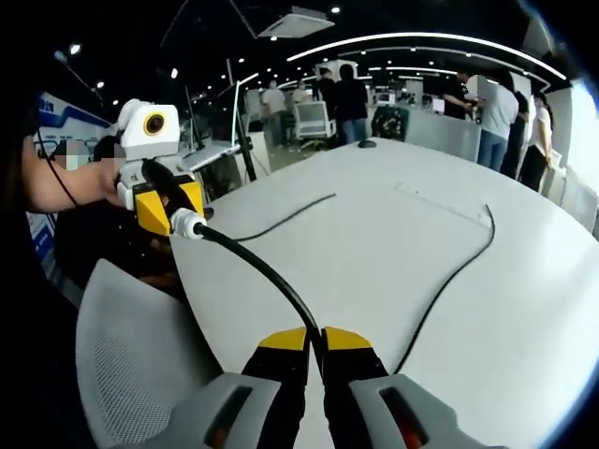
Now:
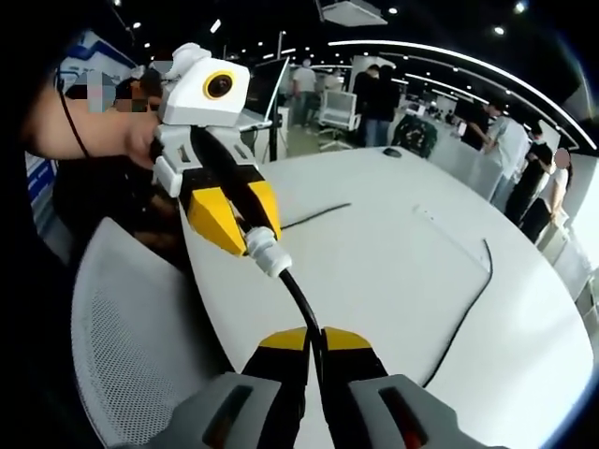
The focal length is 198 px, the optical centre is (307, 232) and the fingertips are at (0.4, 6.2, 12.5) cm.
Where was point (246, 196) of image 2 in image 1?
[177, 193]
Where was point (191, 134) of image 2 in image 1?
[143, 165]
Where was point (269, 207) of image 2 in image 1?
[193, 196]
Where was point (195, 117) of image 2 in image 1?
[143, 151]
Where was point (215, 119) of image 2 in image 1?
[159, 150]
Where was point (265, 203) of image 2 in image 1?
[191, 194]
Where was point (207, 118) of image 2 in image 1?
[152, 150]
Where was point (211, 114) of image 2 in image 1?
[155, 147]
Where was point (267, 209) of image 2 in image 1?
[191, 197]
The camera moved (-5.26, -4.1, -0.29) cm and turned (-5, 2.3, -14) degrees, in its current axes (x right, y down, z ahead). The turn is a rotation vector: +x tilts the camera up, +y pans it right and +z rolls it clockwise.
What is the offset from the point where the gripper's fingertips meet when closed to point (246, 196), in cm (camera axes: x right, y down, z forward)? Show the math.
Match in image 1: (177, 193)
Lens distortion: too large to triangulate
Depth ≈ 14.1 cm
Right of the camera ≈ -4.6 cm
Down from the camera ≈ -2.6 cm
Offset = (right, down, depth) − fingertips = (-4.6, -2.6, 14.1) − (0.4, 6.2, 12.5) = (-5.0, -8.8, 1.6) cm
Between the fingers? no
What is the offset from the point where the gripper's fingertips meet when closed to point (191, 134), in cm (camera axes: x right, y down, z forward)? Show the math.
Match in image 1: (143, 165)
Lens distortion: too large to triangulate
Depth ≈ 14.1 cm
Right of the camera ≈ -10.6 cm
Down from the camera ≈ -8.9 cm
Offset = (right, down, depth) − fingertips = (-10.6, -8.9, 14.1) − (0.4, 6.2, 12.5) = (-11.0, -15.1, 1.6) cm
Between the fingers? no
